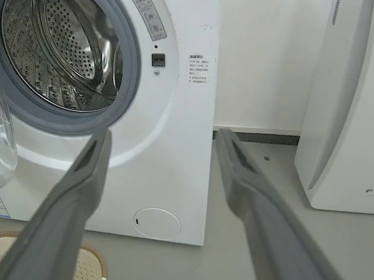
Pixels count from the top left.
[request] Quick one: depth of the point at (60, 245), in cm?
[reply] about 6.7 centimeters
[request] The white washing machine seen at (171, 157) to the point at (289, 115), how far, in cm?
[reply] about 63.6 centimeters
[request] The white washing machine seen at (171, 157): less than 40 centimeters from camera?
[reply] no
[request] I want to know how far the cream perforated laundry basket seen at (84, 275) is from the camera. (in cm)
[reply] about 52.5 centimeters
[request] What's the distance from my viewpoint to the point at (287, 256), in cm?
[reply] about 6.8 centimeters
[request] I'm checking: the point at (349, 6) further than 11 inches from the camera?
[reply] yes
